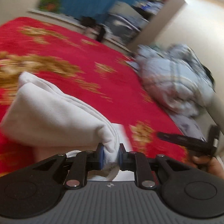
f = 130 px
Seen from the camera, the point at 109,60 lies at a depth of 116.9 cm.
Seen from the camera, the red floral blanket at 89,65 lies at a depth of 79.2 cm.
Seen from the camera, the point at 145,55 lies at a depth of 154.3 cm.
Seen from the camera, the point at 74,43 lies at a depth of 97.5 cm.
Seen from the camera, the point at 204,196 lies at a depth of 3.9 cm.
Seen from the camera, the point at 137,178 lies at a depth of 6.4 cm.
